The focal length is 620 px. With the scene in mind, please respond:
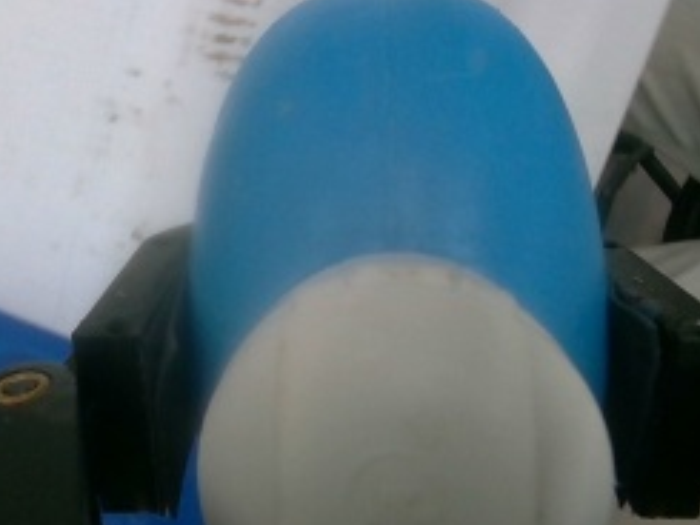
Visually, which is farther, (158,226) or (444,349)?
(158,226)

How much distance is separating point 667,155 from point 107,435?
575 mm

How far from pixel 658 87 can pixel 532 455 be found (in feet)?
1.689

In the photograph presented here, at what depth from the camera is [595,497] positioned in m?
0.065

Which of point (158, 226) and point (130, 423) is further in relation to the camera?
point (158, 226)

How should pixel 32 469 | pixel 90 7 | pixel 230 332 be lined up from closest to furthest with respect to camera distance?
pixel 32 469 < pixel 230 332 < pixel 90 7

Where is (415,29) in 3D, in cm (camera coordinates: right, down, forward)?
(1.0, -3.4, 9.1)

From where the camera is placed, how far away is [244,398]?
6.3 centimetres

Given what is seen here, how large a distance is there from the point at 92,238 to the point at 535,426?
0.385 meters

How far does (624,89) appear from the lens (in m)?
0.360

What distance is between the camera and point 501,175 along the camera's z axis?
0.080 m

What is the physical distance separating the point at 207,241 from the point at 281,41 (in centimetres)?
3.4

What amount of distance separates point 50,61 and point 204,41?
0.103m

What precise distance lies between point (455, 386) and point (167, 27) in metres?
0.371

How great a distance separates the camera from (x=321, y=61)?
89 mm

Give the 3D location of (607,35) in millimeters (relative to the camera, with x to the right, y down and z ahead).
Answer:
(146, -129, 356)

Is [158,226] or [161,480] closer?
[161,480]

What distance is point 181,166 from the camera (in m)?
0.386

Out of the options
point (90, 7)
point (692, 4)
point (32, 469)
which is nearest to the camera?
point (32, 469)

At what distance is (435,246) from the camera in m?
0.073

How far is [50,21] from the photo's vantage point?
0.379 metres

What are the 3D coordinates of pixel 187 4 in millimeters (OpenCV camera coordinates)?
(-100, -158, 370)

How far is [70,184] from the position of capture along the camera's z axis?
0.394m
